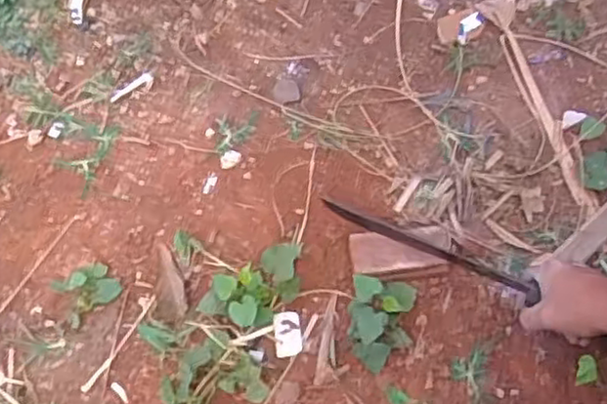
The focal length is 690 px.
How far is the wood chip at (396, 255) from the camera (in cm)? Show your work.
Edge pixels: (348, 254), (450, 246)
Actual size ≈ 11.9 cm
Size in the image = √((450 - 348)² + (254 - 246)²) = 102 px
Depth = focal length × actual size / size in the image = 690 × 11.9 / 102 = 80.5 cm
